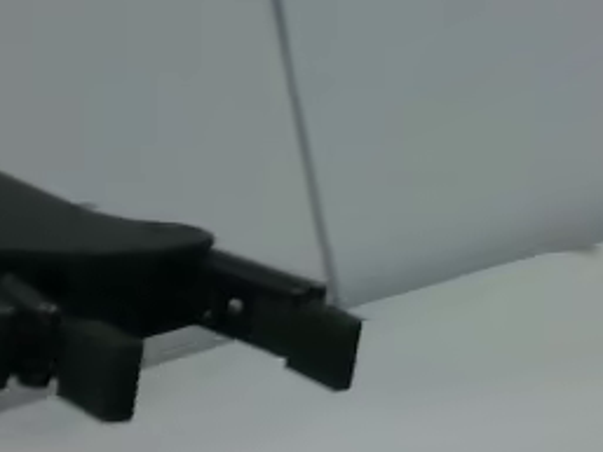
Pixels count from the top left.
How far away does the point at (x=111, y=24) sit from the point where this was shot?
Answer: 808 mm
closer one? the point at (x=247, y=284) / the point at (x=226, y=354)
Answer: The point at (x=247, y=284)
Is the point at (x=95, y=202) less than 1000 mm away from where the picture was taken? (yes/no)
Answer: Yes
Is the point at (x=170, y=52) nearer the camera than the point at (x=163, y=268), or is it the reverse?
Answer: The point at (x=163, y=268)
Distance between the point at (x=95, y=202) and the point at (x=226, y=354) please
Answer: 119 mm
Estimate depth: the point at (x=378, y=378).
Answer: 773 mm
